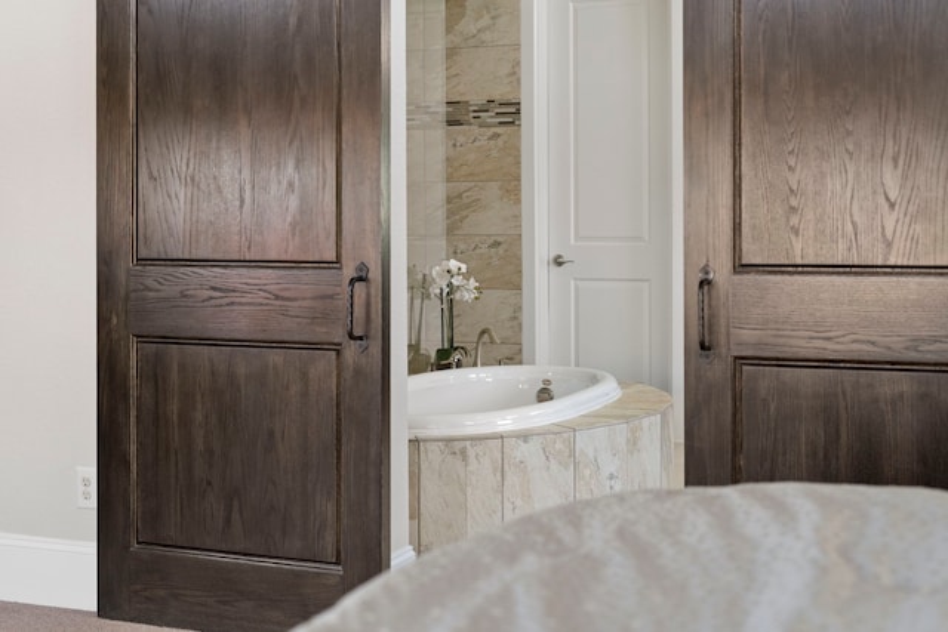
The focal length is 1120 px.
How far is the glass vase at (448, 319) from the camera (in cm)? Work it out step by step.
Edge pixels: (447, 296), (447, 348)
Physical size ~ 25.4 cm
Apparent size = 348 - 296 = 52 px
Depth = focal length * physical size / apparent size = 1120 * 25.4 / 52 = 547.1 cm
